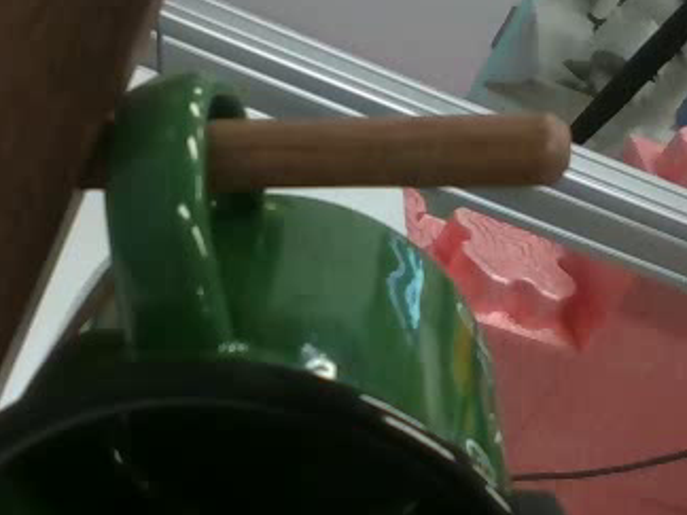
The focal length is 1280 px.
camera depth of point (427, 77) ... 127.5 cm
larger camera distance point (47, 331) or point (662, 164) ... point (662, 164)
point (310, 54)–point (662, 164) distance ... 42.4 cm
